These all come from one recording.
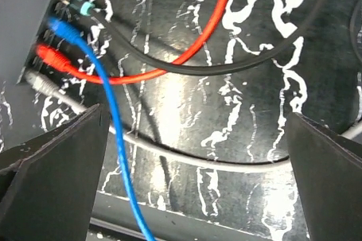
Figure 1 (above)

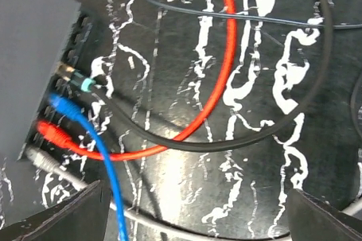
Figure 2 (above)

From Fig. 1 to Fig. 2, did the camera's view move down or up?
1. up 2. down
1
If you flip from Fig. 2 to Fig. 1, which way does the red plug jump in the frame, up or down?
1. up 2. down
1
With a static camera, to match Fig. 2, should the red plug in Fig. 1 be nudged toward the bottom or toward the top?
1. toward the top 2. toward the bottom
2
